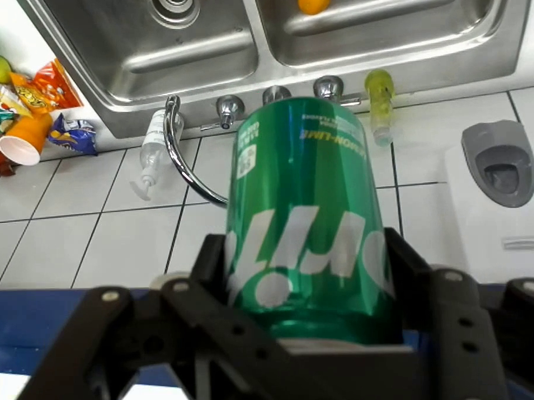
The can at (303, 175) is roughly 5.2 centimetres across.
